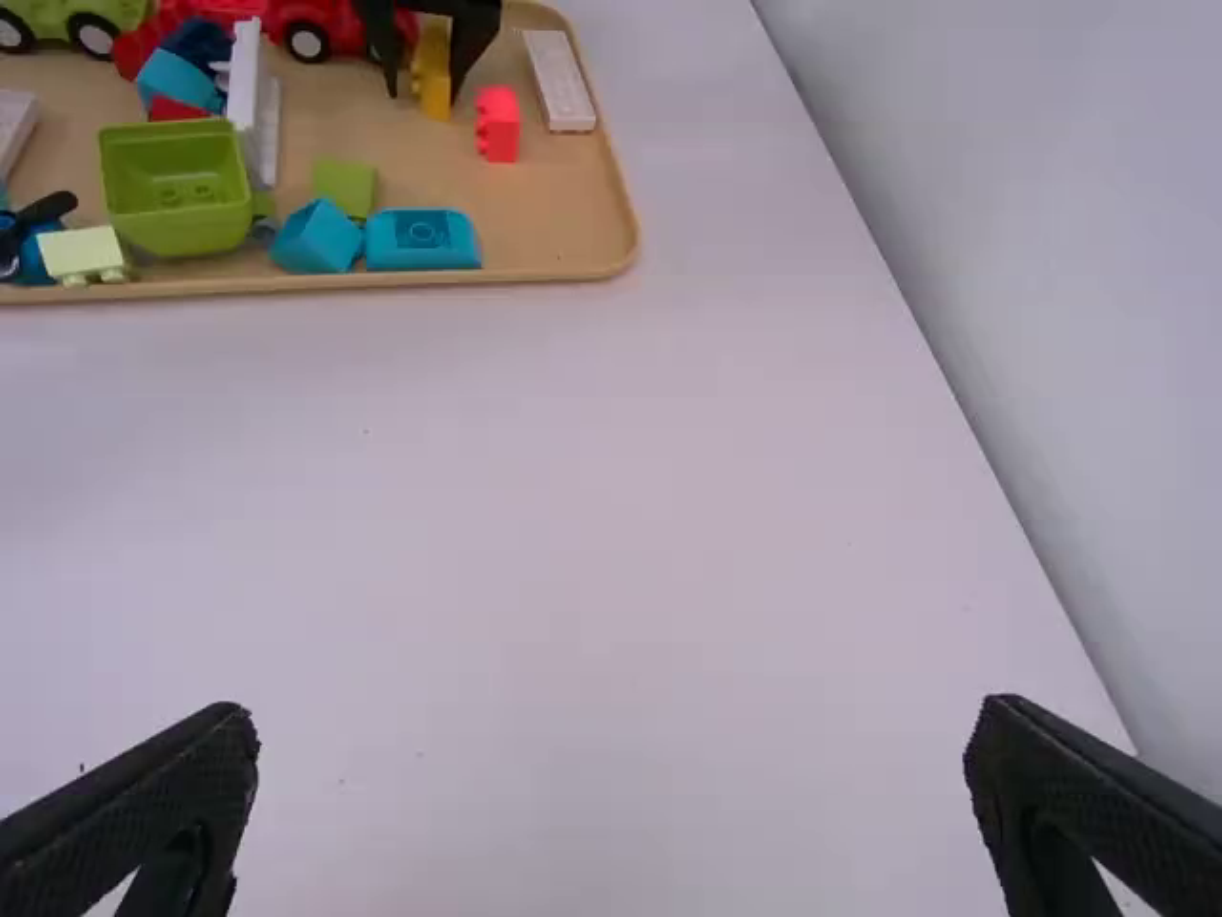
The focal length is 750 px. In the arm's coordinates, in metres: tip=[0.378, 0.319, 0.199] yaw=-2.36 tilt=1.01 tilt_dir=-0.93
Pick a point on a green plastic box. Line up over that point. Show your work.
Green plastic box: pixel (176, 182)
Going straight down, the gripper lands at: (496, 862)
Error right in the picture ≈ -0.195 m
Error up in the picture ≈ 0.317 m
Picture right, in the arm's axes = (cos(yaw), sin(yaw)) = (cos(-2.36), sin(-2.36)) = (-0.710, -0.704)
Picture up, in the arm's axes = (-sin(yaw), cos(yaw)) = (0.704, -0.710)
Move = error right × picture right + error up × picture up = -0.195 × (-0.710, -0.704) + 0.317 × (0.704, -0.710) = (0.362, -0.088) m
Goal = tip + move = (0.378, 0.319) + (0.362, -0.088) = (0.740, 0.231) m
Length of the move = √(0.362² + (-0.088)²) = 0.373 m
Already lined up (within 0.02 m)? 0.373 ≥ 0.02, so no
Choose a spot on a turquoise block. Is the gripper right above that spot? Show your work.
Turquoise block: pixel (405, 239)
Going straight down, the gripper lands at: (496, 862)
Error right in the picture ≈ -0.074 m
Error up in the picture ≈ 0.306 m
Picture right, in the arm's axes = (cos(yaw), sin(yaw)) = (cos(-2.36), sin(-2.36)) = (-0.710, -0.704)
Picture up, in the arm's axes = (-sin(yaw), cos(yaw)) = (0.704, -0.710)
Move = error right × picture right + error up × picture up = -0.074 × (-0.710, -0.704) + 0.306 × (0.704, -0.710) = (0.268, -0.165) m
Goal = tip + move = (0.378, 0.319) + (0.268, -0.165) = (0.646, 0.154) m
Length of the move = √(0.268² + (-0.165)²) = 0.315 m
Lined up (within 0.02 m)? 0.315 ≥ 0.02, so no
